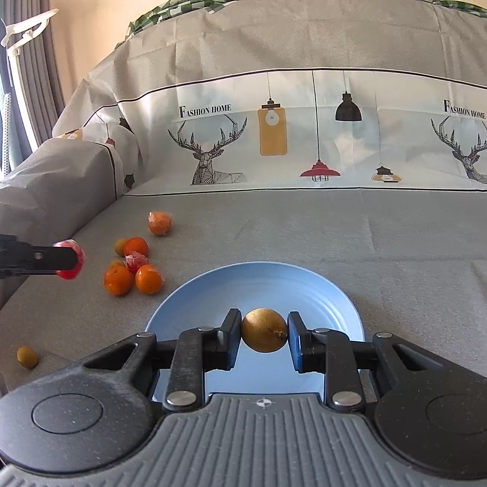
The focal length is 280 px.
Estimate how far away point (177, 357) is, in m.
0.077
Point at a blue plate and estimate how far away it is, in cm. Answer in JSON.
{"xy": [285, 288], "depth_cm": 29.6}
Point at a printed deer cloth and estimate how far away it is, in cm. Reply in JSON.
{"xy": [318, 127], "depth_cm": 54.6}
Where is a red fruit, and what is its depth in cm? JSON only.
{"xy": [66, 274], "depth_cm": 17.5}
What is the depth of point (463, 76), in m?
0.423
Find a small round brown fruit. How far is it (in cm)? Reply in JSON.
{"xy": [264, 330], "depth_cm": 12.5}
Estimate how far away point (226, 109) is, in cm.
56.8
